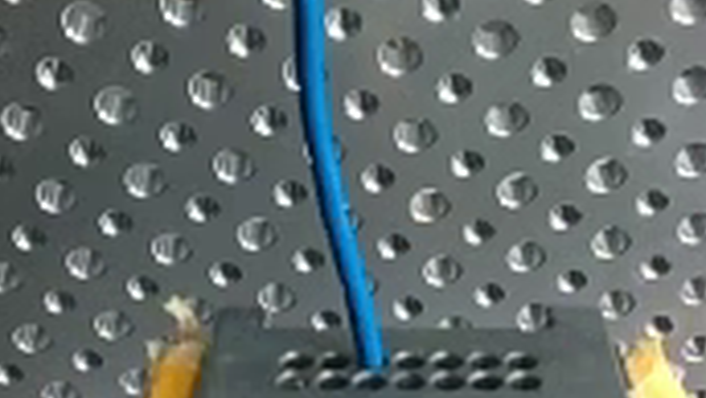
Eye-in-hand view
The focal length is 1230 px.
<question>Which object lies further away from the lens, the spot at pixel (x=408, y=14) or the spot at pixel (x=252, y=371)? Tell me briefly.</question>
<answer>The spot at pixel (x=408, y=14) is further away.</answer>
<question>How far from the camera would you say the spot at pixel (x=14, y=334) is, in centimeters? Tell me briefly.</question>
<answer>Depth: 29.9 centimetres.</answer>
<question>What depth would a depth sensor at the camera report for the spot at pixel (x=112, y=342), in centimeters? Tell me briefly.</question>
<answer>I'd estimate 30.2 centimetres.</answer>
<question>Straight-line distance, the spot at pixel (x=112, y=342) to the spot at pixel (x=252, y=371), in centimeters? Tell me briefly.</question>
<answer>Close to 18.9 centimetres.</answer>
